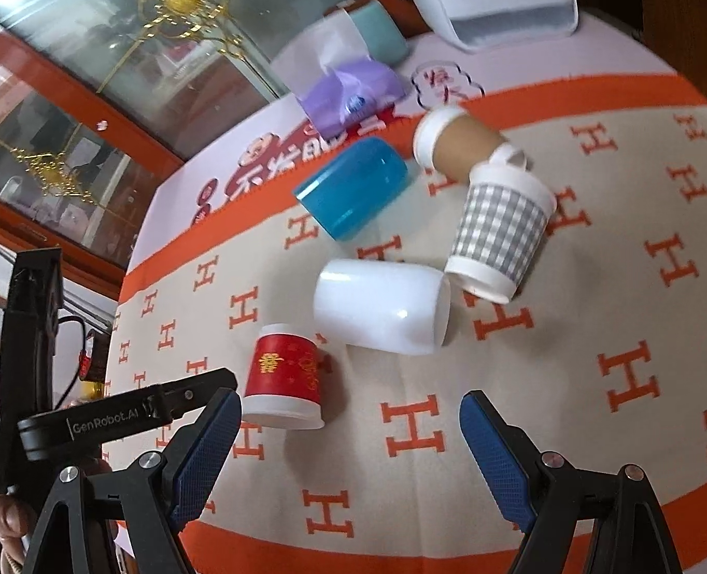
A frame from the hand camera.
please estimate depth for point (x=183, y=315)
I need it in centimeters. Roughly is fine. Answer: Point (x=183, y=315) sits about 43 centimeters away.
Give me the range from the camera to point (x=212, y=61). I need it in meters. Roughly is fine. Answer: I'd say 0.52 meters.
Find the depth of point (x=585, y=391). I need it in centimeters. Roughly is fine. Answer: 18 centimeters.
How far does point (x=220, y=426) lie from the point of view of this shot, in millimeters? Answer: Looks like 94 millimeters.
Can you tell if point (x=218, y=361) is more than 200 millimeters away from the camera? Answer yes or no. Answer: Yes
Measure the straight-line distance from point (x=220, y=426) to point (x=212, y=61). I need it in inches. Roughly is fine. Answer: My estimate is 29 inches.
